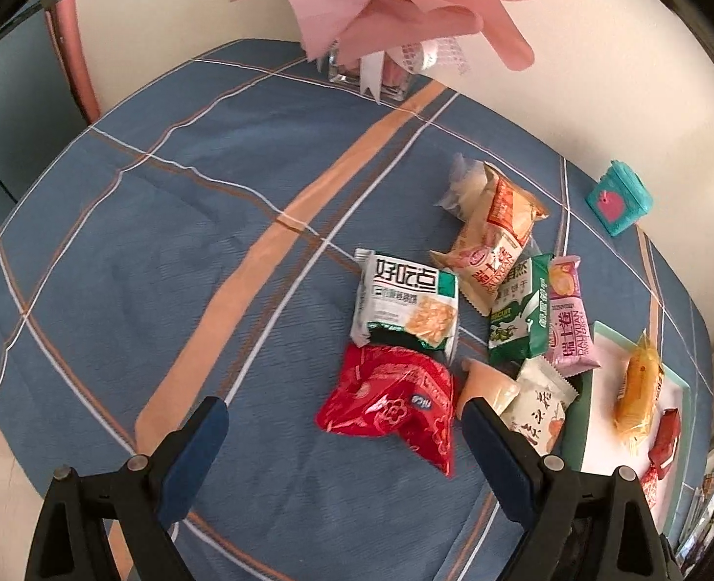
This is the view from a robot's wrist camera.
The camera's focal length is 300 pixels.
Behind the surface at column 219, row 478, at a greater camera distance, sits the surface at column 285, row 309, by 5 cm.
Between the surface at column 473, row 530 and the surface at column 301, row 339, the distance is 18 cm.
Seen from the camera, the surface at column 434, row 535 lies at a depth of 14 cm.
Judging by eye, the surface at column 301, row 339 is 18 cm from the camera.
The surface at column 411, row 191 is more remote from the camera than the surface at column 163, row 338 by 9 cm.
The surface at column 285, row 309 and the surface at column 219, row 478 sit about 12 cm from each other.
The direct distance between the surface at column 434, row 535 and the surface at column 163, row 338 works out to 22 cm.
